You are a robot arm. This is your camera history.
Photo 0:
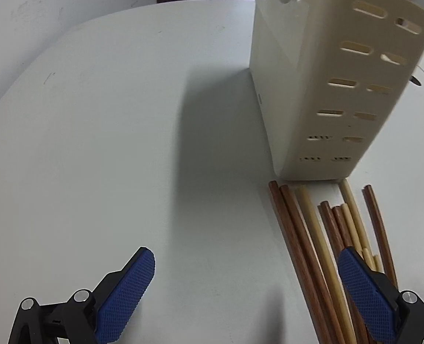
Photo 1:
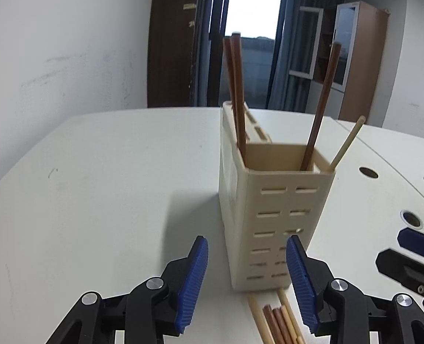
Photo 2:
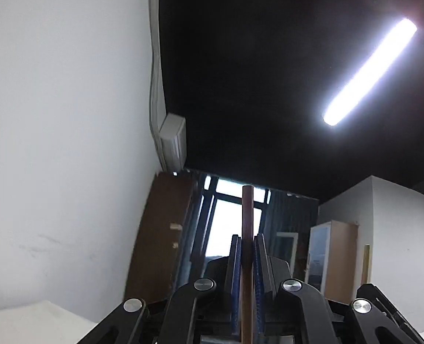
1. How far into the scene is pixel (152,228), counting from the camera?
about 209.3 centimeters
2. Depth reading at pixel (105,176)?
about 124.1 centimeters
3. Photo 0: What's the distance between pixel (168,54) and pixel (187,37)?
about 5.6 centimeters
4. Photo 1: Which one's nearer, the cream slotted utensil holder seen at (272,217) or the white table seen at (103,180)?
the cream slotted utensil holder
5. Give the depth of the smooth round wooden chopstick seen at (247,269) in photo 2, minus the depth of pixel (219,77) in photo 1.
-281.1 centimeters
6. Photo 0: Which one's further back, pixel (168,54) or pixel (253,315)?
pixel (168,54)
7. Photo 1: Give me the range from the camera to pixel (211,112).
about 78.0 centimeters
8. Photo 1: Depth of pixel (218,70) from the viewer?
about 285.8 centimeters
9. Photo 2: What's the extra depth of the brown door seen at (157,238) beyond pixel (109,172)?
about 77.3 centimeters
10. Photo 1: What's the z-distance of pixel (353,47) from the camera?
about 157.7 centimeters
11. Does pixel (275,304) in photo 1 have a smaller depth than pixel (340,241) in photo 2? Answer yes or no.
yes
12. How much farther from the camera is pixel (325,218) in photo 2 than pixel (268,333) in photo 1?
265.3 centimeters
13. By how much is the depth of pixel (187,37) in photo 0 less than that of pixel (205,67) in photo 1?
250.7 centimeters
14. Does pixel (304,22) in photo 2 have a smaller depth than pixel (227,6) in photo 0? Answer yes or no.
no
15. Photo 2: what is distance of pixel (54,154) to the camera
about 73.6 centimeters
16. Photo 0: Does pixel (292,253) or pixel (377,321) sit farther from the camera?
pixel (292,253)
